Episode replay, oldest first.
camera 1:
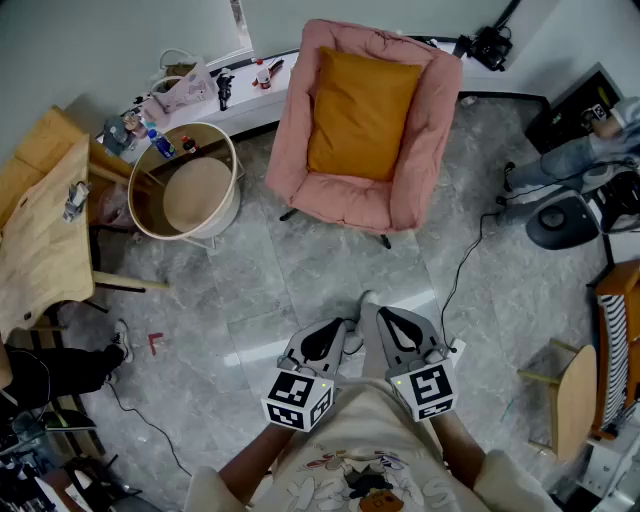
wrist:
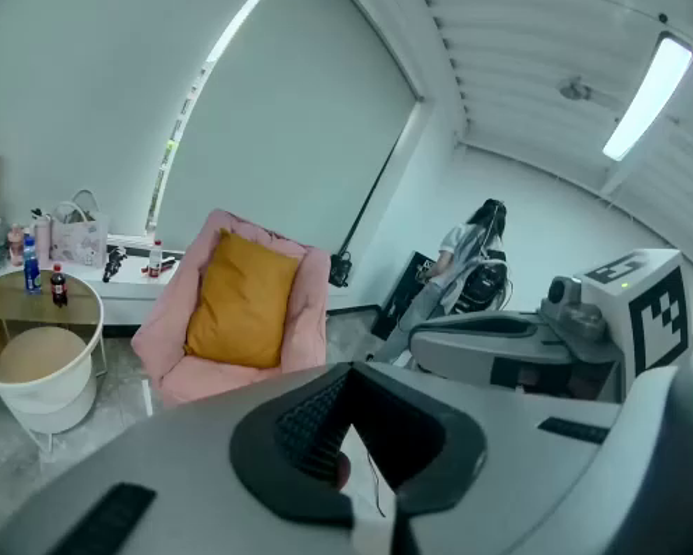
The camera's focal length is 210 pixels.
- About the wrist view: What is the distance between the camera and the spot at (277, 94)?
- 96.8 cm.
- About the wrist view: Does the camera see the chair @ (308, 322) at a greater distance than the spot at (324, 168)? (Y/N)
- N.
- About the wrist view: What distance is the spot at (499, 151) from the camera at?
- 209.1 cm.
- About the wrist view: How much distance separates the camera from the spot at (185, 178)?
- 89.9 cm.
